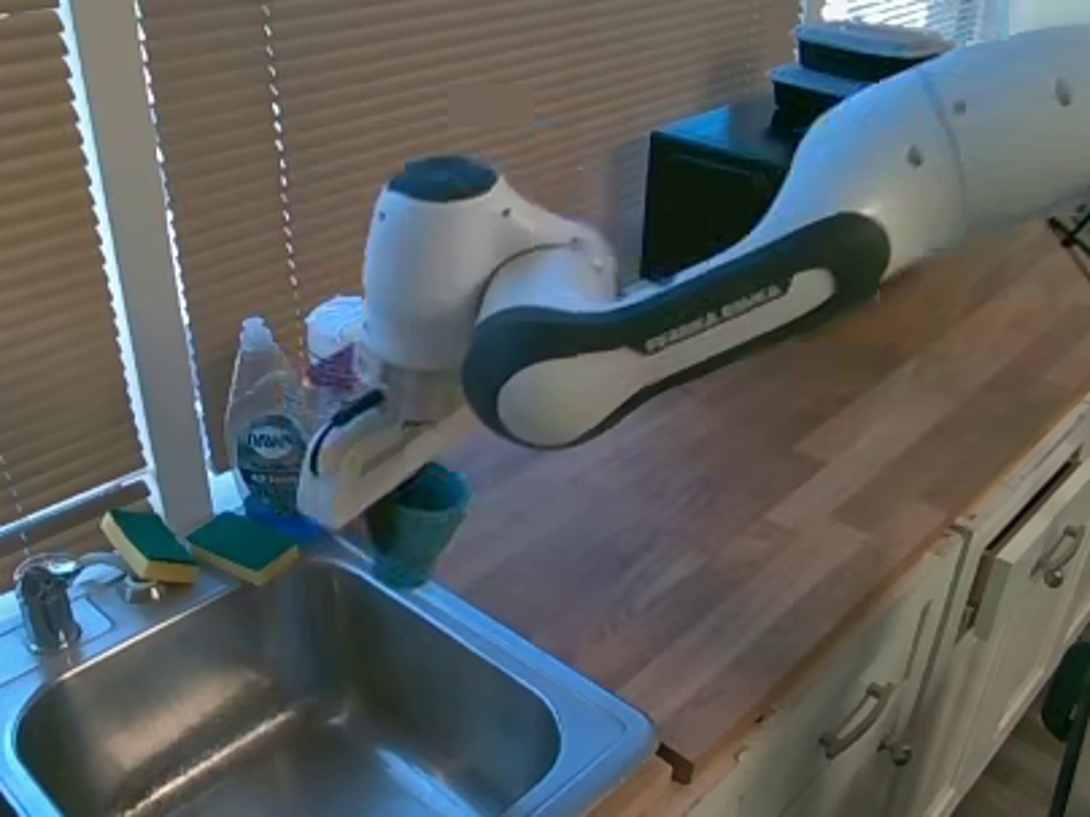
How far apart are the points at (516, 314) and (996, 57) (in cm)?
30.6
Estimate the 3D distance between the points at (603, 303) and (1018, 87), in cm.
25.9
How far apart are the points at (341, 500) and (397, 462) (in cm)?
6.5
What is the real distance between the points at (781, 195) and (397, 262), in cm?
24.1
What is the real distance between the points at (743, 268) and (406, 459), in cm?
31.7
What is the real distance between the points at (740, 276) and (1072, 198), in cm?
20.7
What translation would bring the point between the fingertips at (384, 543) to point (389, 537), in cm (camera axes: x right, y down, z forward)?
0.6, -0.7, -2.5
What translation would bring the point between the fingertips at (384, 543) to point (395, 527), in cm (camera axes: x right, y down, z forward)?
1.1, -1.6, -2.8
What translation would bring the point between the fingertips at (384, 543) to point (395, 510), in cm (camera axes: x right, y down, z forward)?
1.1, -3.1, -4.4
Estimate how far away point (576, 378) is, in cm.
64.8
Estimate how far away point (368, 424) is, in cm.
78.0
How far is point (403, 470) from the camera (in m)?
0.842
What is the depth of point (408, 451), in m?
0.833
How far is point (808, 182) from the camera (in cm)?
63.2
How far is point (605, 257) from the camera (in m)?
0.738
